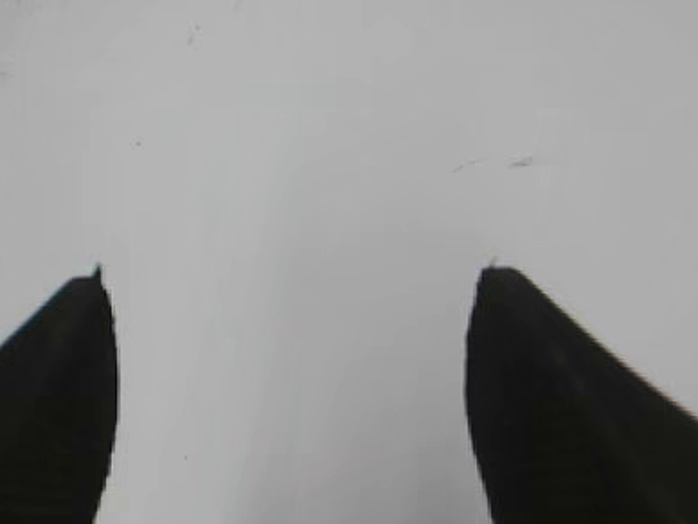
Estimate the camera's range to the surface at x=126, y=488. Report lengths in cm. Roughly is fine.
34cm.
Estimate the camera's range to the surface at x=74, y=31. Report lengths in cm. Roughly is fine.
43cm.
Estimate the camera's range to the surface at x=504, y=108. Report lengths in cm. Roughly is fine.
43cm.
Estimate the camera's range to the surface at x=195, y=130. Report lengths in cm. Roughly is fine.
41cm.
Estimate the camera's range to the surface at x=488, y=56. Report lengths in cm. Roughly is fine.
44cm.
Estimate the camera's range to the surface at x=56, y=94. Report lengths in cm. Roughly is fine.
42cm.
